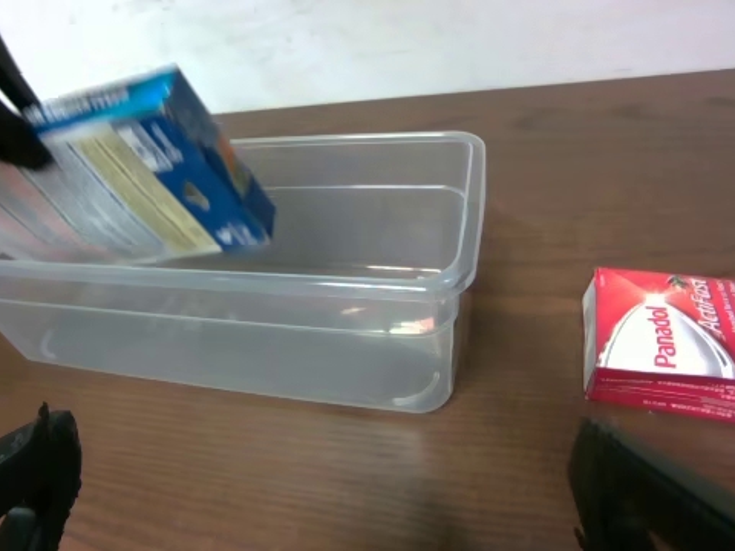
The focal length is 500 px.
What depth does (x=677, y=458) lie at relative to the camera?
0.23m

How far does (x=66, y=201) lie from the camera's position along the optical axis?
23.3cm

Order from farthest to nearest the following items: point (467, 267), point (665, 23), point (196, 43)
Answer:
point (196, 43) → point (665, 23) → point (467, 267)

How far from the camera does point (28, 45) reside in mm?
599

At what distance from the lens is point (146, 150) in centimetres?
20.6

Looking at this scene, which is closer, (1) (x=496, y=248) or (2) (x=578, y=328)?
(2) (x=578, y=328)

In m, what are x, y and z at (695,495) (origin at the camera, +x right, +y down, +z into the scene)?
(0.045, 0.030, 0.071)

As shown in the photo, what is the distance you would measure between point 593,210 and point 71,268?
0.34 m

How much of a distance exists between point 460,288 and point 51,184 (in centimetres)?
19.5

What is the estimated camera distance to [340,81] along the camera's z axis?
57.0cm

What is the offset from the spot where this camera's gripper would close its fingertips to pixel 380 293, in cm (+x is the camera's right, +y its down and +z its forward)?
(1.3, -2.8, 9.4)

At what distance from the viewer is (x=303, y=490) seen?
235mm

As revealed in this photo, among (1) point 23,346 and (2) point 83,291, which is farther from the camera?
(1) point 23,346

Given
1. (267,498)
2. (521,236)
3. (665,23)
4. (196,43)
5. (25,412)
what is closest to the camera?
(267,498)

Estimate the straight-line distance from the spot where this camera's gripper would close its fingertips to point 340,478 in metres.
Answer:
0.16

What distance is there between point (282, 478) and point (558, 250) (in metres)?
0.23

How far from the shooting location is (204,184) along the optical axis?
8.71 inches

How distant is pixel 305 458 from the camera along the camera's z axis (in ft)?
0.81

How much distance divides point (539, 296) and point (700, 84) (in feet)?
1.08

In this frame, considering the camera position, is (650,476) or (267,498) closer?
(650,476)

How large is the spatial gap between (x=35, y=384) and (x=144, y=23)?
450 mm

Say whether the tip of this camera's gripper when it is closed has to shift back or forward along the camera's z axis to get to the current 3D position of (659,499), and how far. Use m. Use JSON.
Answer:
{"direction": "back", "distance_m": 0.020}

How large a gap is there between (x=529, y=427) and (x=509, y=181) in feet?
0.74

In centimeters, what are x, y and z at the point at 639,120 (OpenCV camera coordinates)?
(23.8, -13.7, 45.6)

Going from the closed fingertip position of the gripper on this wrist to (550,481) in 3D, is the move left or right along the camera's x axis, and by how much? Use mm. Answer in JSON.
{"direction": "right", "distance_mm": 89}

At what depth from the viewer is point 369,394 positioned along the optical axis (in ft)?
0.82

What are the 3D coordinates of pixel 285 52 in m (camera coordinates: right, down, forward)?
(-0.094, -0.254, 0.558)
